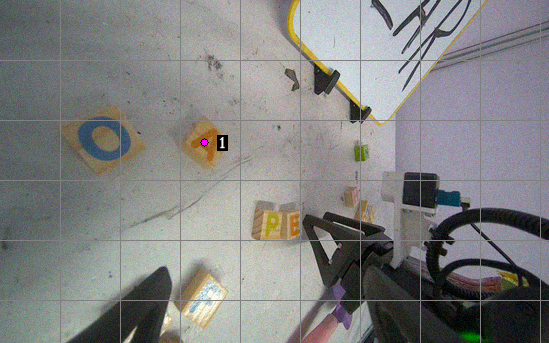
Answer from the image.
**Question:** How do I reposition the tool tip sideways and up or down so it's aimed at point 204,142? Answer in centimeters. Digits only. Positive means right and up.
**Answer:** -5.3, 3.5

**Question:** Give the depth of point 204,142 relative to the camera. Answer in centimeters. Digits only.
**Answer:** 15.8

